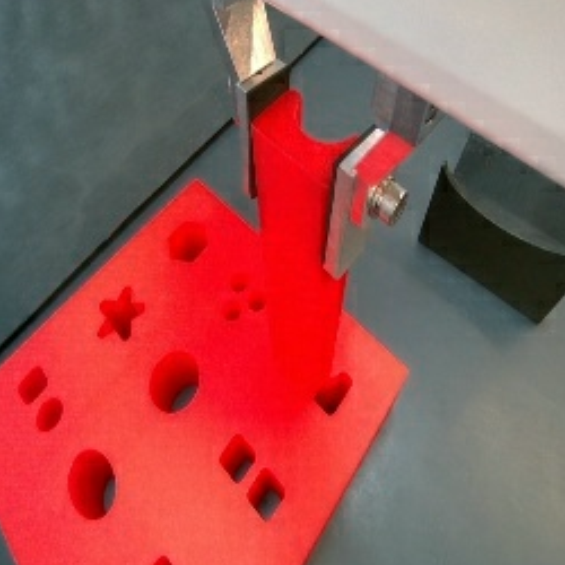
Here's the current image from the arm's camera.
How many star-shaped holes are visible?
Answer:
Just one.
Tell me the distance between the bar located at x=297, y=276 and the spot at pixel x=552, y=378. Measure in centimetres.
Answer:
Approx. 26 cm
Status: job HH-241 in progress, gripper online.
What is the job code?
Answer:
HH-241
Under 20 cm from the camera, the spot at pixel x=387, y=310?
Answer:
No
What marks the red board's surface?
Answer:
It is dotted with cut-out holes of various shapes.
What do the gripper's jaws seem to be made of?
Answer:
They seem to be made of metal.
